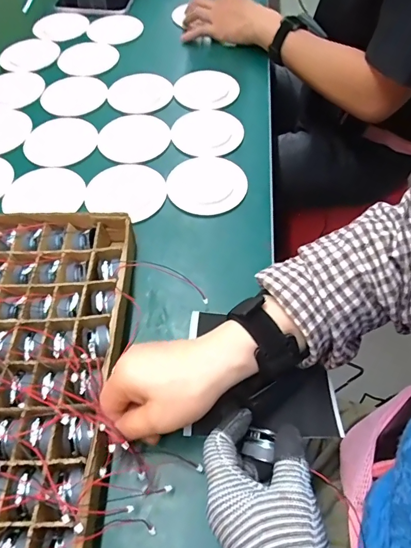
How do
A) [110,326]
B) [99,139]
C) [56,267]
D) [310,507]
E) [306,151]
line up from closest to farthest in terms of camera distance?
[310,507] < [110,326] < [56,267] < [99,139] < [306,151]

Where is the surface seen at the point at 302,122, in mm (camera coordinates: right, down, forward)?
(201, -314, 810)

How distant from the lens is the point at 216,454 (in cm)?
27.9

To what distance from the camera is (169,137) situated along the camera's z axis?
560mm

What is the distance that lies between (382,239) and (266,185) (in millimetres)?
232

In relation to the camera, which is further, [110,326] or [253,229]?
[253,229]

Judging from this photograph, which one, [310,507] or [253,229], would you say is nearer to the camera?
[310,507]

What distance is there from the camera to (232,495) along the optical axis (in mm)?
256

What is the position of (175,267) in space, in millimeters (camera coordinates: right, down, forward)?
(-34, -8, 444)

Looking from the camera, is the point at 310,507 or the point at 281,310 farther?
the point at 281,310

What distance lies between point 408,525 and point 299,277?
0.586ft

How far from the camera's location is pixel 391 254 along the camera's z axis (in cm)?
28.6

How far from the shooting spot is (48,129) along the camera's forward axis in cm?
57.2

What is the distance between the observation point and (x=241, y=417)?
0.309 meters

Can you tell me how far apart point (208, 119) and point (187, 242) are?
22.7 centimetres

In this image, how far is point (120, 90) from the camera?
61.7 centimetres

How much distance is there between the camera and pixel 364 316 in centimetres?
29.5

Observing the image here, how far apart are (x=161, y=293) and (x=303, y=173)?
455 mm

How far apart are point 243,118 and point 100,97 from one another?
0.228m

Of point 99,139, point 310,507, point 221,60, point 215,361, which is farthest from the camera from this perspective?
point 221,60

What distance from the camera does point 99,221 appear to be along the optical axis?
42.9cm

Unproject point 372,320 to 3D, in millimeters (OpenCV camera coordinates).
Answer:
(128, 36, 301)

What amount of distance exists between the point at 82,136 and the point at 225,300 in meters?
0.334
